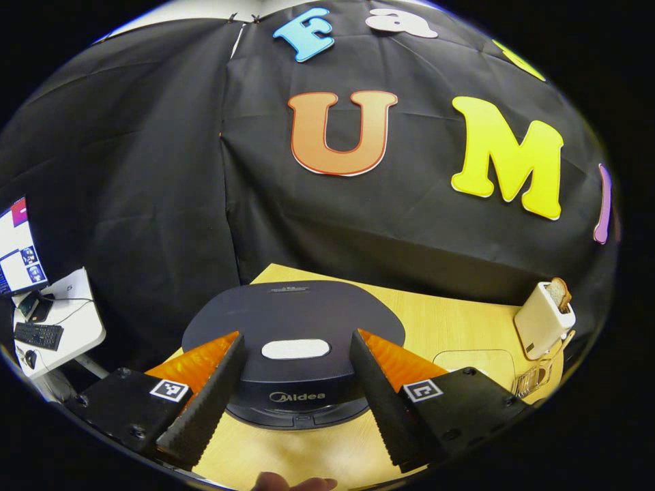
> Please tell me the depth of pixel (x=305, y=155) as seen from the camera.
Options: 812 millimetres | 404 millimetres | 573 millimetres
573 millimetres
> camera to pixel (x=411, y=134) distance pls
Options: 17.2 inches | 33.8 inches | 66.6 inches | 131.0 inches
17.2 inches
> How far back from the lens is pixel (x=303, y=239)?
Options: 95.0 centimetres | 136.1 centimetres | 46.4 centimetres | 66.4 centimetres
66.4 centimetres
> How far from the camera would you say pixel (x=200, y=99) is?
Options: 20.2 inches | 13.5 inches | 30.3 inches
20.2 inches
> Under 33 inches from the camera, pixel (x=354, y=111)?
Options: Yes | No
Yes
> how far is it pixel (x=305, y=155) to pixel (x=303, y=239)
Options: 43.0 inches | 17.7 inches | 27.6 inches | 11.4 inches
11.4 inches
